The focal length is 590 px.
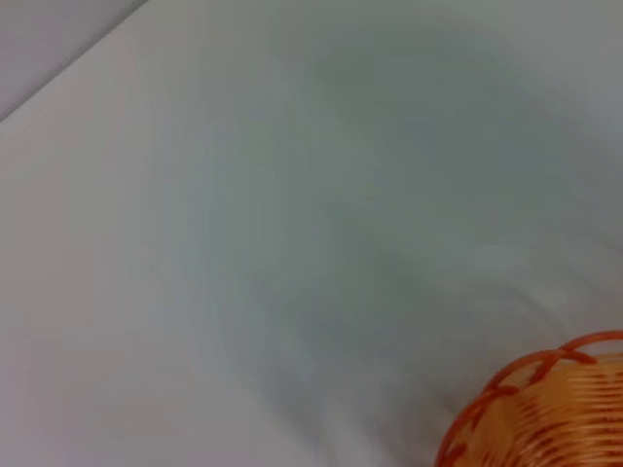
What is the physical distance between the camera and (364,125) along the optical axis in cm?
27.9

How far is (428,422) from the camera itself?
23.2cm

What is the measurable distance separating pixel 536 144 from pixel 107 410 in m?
0.218

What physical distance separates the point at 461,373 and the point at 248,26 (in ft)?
0.645

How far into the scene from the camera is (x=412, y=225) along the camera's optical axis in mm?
260

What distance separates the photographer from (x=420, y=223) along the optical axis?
0.855ft

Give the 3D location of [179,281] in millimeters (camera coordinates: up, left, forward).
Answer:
(-20, 55, 259)

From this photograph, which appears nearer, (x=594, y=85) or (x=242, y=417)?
(x=242, y=417)

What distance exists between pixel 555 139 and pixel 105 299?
21.2 centimetres

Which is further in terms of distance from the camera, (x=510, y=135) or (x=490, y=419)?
(x=510, y=135)

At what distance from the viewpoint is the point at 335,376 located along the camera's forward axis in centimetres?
24.0

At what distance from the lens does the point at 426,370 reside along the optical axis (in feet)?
0.781

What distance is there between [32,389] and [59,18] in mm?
172

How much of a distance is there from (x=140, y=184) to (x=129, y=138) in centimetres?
2.5

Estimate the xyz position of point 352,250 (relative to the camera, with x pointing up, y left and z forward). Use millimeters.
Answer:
(-6, -21, 258)

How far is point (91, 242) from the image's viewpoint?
0.268 meters

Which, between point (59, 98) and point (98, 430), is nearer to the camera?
point (98, 430)

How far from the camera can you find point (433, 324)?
9.62 inches

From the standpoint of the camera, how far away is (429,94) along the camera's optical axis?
0.927ft

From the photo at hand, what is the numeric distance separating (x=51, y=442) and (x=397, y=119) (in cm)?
20.4

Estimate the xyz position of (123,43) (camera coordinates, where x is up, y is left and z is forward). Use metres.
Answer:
(0.097, 0.091, 0.300)
